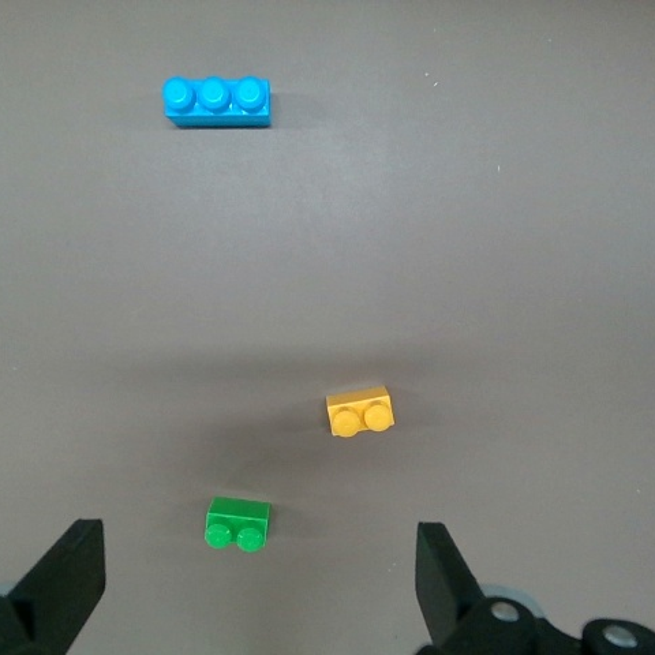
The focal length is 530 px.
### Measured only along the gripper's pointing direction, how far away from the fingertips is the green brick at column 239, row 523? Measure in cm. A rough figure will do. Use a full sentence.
Ignoring sideways offset, the green brick at column 239, row 523 is ahead of the fingertips along the tool axis by 36 cm.

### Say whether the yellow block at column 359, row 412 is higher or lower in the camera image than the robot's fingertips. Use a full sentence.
In the camera image, the yellow block at column 359, row 412 appears higher than the robot's fingertips.

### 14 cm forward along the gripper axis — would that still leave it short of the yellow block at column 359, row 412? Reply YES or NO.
YES

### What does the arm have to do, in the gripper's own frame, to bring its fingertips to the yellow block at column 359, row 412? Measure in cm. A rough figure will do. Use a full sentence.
The TCP reaches the yellow block at column 359, row 412 after a tool-frame translation of 7 cm to the right, 4 cm down and 34 cm forward.

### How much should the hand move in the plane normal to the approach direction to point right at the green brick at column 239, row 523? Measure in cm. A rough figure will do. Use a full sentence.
To line the gripper up with the green brick at column 239, row 523 in its own frame, it should move 5 cm to the left and 16 cm down.

